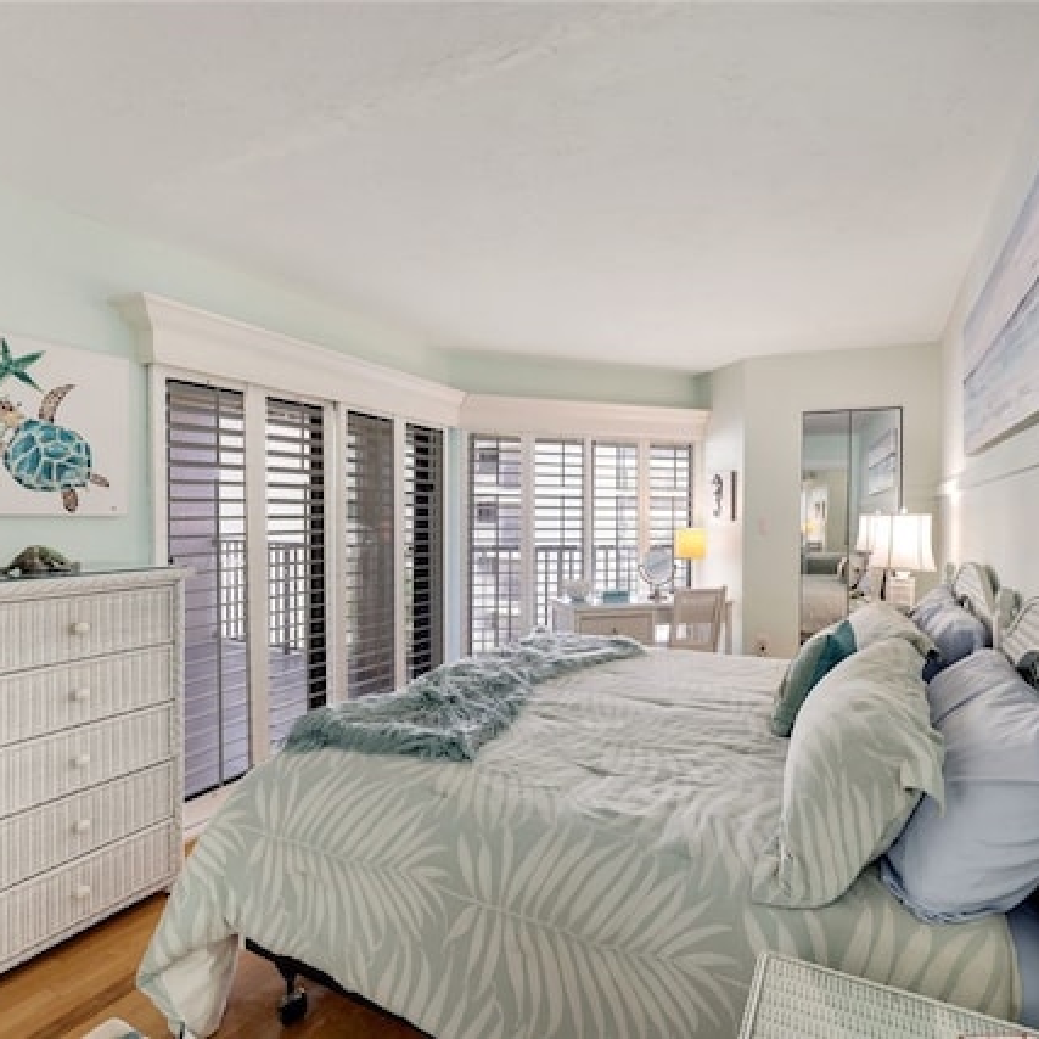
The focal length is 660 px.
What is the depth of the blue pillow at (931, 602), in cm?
253.9
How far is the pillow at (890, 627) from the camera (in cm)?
199.2
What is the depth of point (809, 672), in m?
1.926
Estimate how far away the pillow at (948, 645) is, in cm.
202.0
